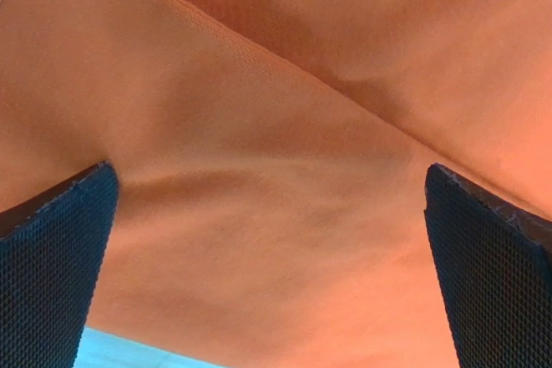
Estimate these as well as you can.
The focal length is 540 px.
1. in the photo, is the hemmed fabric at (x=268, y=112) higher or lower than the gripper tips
higher
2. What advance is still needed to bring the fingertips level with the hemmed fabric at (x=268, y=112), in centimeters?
1.3
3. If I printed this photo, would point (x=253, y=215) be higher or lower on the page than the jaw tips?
lower
